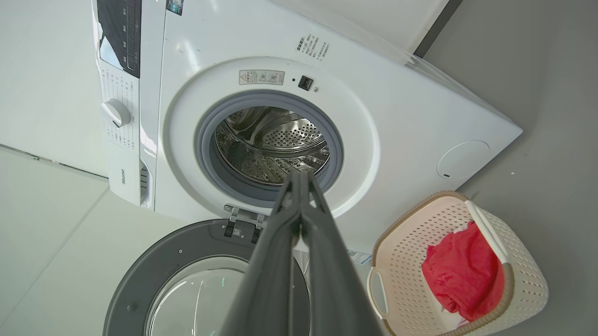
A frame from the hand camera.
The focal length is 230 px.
- Point (539, 55): more than 100 centimeters from the lens or not? Return a boolean.
- false
- What's the distance between point (352, 197) and point (145, 113)?
- 51 centimeters
- Looking at this photo, what's the depth of point (349, 238)?
- 72 centimeters
- Please estimate how far point (309, 15) lies from point (404, 240).
- 55 centimeters
- Tell which is farther away: point (309, 15) or point (266, 148).
- point (266, 148)
- Find the depth of point (404, 240).
- 59 centimeters
- What's the camera depth reading for point (352, 197)?
- 61 centimeters
